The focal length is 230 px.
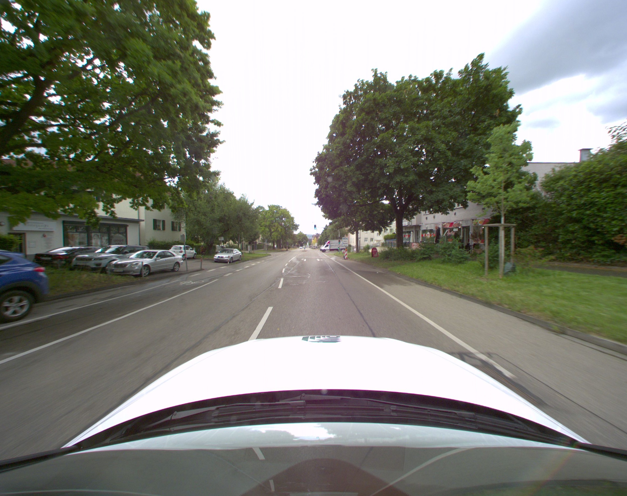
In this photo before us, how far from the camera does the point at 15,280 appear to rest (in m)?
5.28

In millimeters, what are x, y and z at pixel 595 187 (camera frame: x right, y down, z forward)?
(10605, -2224, 8952)

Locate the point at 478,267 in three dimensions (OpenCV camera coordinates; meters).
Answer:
(6.73, 0.87, 9.81)

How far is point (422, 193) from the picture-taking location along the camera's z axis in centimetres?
1474

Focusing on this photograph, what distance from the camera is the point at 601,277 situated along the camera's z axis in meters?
6.31

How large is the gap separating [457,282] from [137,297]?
11001mm

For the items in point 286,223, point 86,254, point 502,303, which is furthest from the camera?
point 286,223

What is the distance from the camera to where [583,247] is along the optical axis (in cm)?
1061

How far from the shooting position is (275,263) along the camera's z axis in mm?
24697

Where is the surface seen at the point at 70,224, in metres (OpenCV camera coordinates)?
(-20.82, -1.80, 19.71)

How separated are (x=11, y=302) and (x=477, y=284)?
39.7ft

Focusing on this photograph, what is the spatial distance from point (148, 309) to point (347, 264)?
17932 millimetres

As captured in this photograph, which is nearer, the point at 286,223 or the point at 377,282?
the point at 377,282

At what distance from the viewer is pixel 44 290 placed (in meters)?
5.84

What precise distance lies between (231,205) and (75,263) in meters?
17.4

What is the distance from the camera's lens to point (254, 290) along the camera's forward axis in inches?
349

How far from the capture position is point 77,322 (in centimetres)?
509

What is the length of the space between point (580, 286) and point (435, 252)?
9139 millimetres

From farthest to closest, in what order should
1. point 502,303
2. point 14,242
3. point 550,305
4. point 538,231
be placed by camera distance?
point 14,242 → point 538,231 → point 502,303 → point 550,305

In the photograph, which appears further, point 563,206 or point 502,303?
point 563,206

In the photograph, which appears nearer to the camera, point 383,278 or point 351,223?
point 383,278

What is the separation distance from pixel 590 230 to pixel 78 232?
3965 cm

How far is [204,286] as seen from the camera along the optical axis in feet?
33.1
